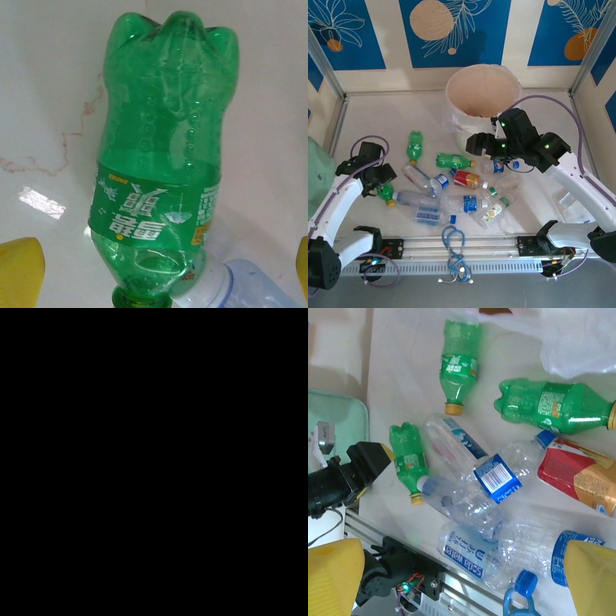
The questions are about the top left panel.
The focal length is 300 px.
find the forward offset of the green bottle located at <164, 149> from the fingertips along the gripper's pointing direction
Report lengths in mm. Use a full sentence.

The gripper's remaining advance to be level with the green bottle located at <164, 149> is 38 mm.

